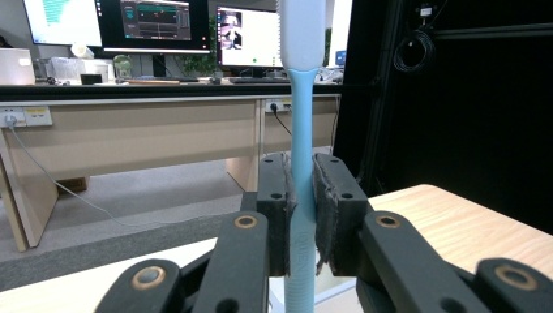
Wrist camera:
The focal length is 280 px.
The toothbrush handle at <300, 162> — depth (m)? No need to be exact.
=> The toothbrush handle at <300, 162> sits 0.09 m from the camera.
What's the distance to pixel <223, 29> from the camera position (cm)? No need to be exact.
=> Pixel <223, 29> is at a depth of 170 cm.
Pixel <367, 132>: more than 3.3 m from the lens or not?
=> no
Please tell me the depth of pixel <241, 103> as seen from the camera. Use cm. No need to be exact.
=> The range from the camera to pixel <241, 103> is 158 cm.
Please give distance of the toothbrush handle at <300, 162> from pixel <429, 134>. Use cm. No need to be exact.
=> The distance of the toothbrush handle at <300, 162> from pixel <429, 134> is about 136 cm.
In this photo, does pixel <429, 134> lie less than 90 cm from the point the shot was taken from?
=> no
